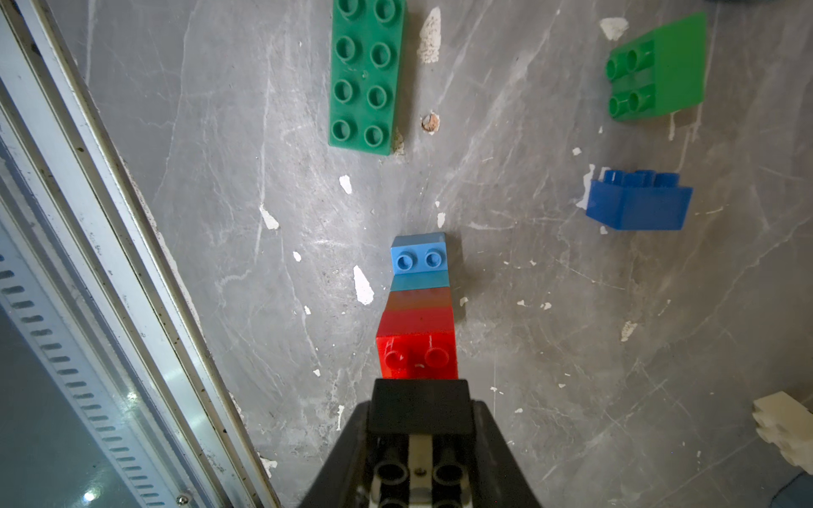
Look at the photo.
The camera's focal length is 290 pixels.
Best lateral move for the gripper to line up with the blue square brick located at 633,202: right.
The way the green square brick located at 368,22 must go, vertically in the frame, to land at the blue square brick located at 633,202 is down.
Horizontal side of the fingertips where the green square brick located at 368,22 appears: left
